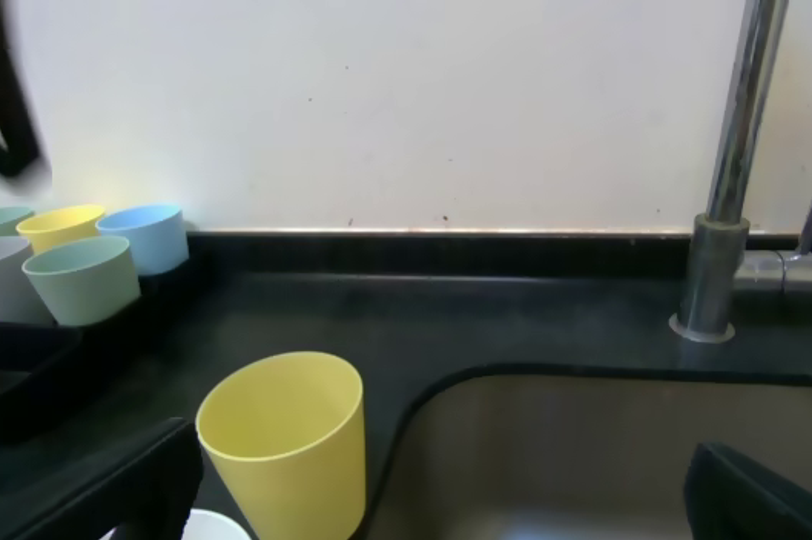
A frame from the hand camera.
how far the faucet at 737,184 from gripper fingers

13.4 inches

What distance is the clustered cups at 85,273 from the robot's fingertips?

15.7 inches

